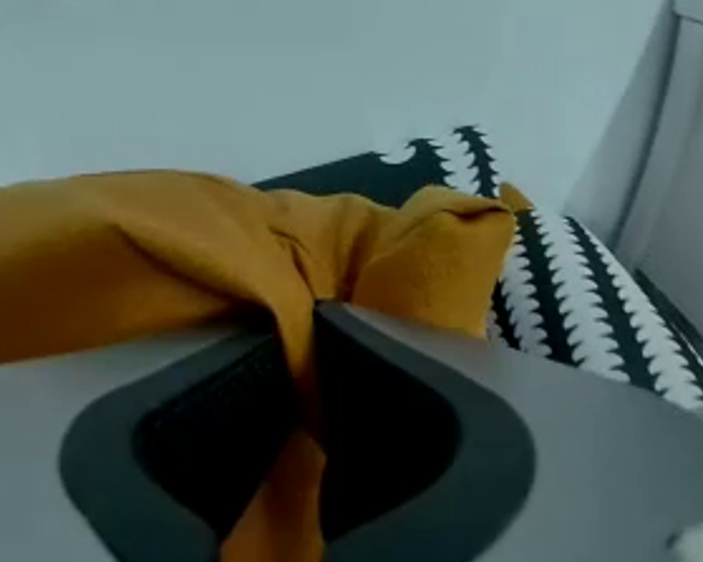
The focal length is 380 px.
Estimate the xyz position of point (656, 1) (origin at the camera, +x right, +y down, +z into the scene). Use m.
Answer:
(0.488, -0.367, 0.393)

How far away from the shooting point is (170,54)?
0.320 metres

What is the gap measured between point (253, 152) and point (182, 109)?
3.98 inches

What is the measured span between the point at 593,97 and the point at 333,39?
0.428 m

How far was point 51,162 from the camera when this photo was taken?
15.13 inches

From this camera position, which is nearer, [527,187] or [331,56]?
[331,56]

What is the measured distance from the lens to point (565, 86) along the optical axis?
0.469 meters

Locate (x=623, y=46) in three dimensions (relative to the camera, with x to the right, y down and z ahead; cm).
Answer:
(42.8, -31.0, 44.0)

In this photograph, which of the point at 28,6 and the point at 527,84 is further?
the point at 527,84

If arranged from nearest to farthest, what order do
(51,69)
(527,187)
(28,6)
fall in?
(28,6) < (51,69) < (527,187)

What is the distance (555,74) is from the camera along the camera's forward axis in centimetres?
44.9

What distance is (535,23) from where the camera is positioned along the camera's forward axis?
384 mm

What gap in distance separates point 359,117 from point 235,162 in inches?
6.48

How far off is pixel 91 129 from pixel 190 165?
0.420ft

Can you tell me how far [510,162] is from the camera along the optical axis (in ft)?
1.797

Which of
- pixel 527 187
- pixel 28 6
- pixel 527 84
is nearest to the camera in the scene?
pixel 28 6

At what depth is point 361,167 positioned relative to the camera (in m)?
0.461

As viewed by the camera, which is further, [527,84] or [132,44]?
[527,84]

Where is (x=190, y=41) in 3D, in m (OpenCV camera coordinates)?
(-0.168, -0.236, 0.315)

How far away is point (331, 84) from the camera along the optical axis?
15.32 inches

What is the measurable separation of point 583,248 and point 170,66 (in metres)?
0.526

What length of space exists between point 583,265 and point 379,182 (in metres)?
0.259

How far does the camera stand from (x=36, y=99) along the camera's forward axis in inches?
12.53
